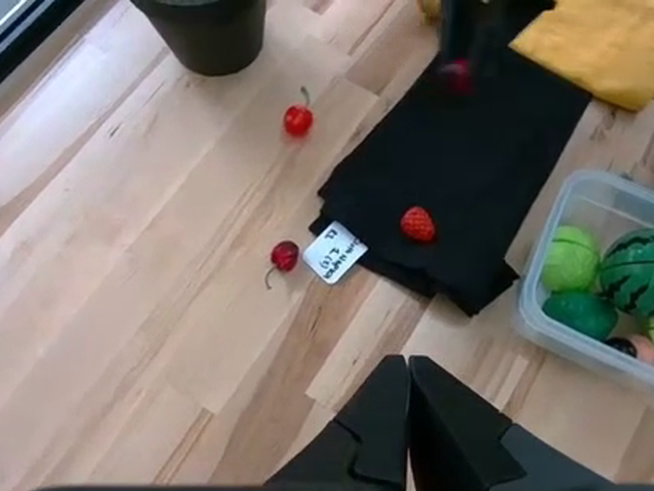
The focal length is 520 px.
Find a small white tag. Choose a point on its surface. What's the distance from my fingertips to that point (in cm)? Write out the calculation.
Where the fingertips would meet: pixel (416, 383), depth ~ 11.0 cm
Small white tag: pixel (331, 255), depth ~ 41.1 cm
Forward = object depth - fingertip depth = 41.1 - 11.0 = 30.1 cm
Right of the fingertips ~ -3.9 cm
Down from the fingertips ~ -4.9 cm
Distance = sqrt(forward**2 + right**2 + down**2) = sqrt(30.1**2 + (-3.9)**2 + (-4.9)**2) = 30.7 cm
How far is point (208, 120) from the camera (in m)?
0.440
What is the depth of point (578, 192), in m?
0.357
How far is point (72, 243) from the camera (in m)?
0.403
